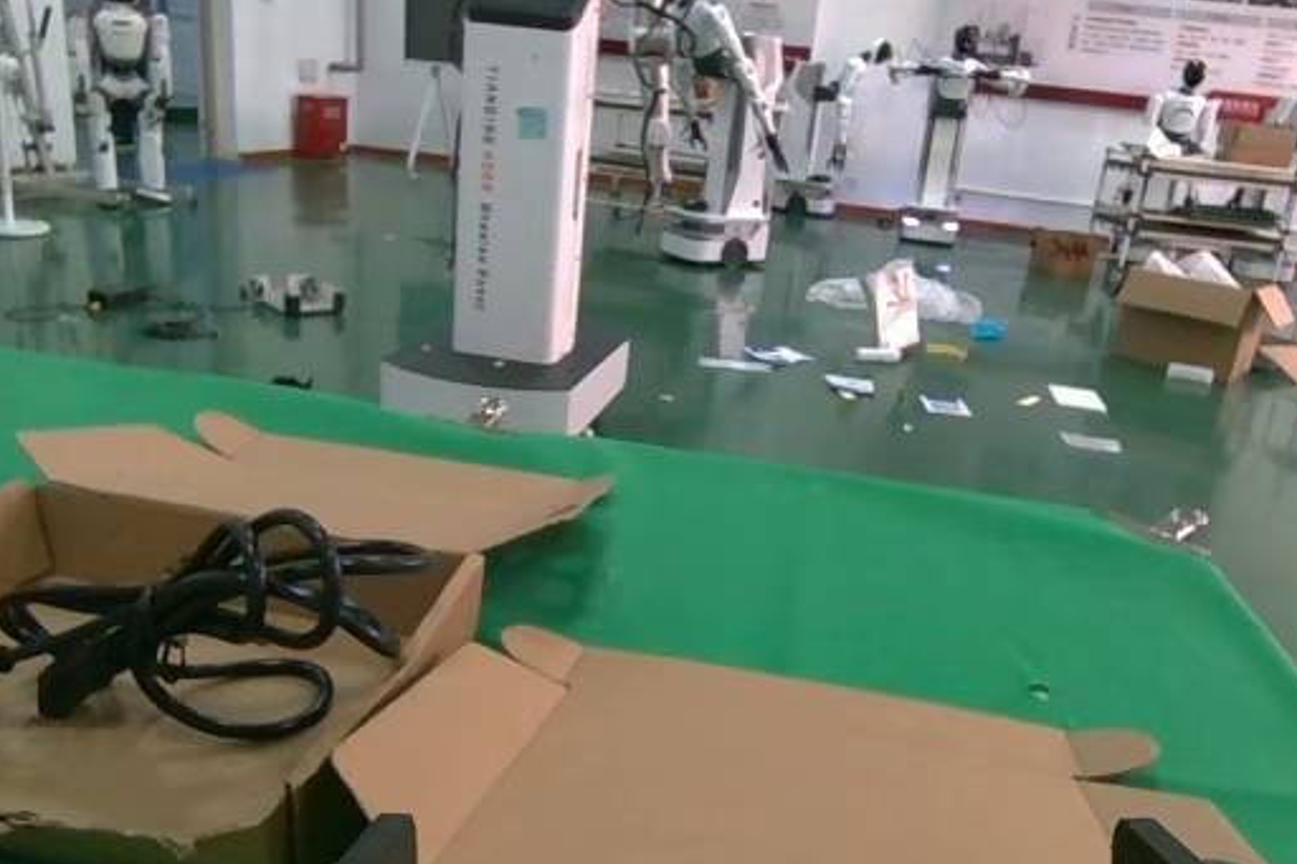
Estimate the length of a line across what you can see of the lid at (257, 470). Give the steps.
True size ≈ 31.3 cm
Opposite edges: (32, 432), (559, 521)
Size in pixels = sqrt((559 - 32)^2 + (521 - 432)^2) = 534 px
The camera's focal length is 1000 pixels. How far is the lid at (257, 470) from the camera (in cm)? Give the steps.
Depth = focal length * true size / size in pixels = 1000 * 31.3 / 534 = 58.6 cm
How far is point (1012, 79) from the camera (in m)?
6.292
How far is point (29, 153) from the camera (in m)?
5.167
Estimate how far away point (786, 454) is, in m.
3.009
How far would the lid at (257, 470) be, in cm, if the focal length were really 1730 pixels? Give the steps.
Depth = focal length * true size / size in pixels = 1730 * 31.3 / 534 = 101.4 cm
